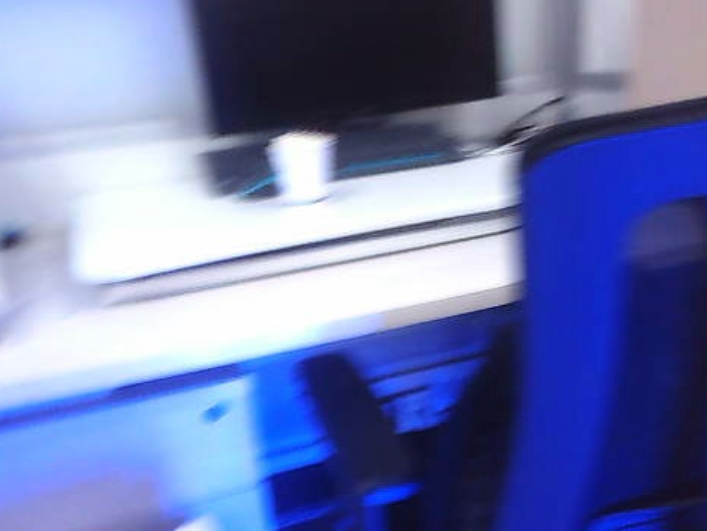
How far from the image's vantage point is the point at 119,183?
1.207m

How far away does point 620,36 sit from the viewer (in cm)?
130.8

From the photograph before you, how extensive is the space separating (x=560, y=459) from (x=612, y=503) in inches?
3.51

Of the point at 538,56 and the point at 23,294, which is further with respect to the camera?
the point at 538,56

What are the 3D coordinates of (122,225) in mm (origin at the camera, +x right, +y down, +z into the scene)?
(-324, -56, 950)

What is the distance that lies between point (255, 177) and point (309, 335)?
415 mm

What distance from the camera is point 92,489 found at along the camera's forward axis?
84.9 centimetres

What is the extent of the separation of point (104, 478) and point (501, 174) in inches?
28.51

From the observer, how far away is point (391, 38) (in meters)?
1.164

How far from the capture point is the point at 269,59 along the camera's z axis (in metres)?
1.115

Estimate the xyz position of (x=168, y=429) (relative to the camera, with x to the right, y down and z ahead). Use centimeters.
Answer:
(-24.0, 21.2, 86.8)

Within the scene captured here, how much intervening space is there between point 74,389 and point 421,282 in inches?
15.93

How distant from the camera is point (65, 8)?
44.36 inches

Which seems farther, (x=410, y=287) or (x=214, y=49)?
(x=214, y=49)

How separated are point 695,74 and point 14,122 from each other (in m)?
1.067

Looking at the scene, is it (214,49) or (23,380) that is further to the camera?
(214,49)

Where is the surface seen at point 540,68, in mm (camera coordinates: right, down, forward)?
(378, -399, 1434)

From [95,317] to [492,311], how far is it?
464mm

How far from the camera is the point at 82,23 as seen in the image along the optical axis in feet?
3.747

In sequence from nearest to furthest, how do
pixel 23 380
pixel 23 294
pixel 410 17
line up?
pixel 23 380 < pixel 23 294 < pixel 410 17

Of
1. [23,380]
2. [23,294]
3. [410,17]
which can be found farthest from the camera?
[410,17]

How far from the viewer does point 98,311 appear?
79.4 cm

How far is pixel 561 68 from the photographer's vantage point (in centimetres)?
140.8
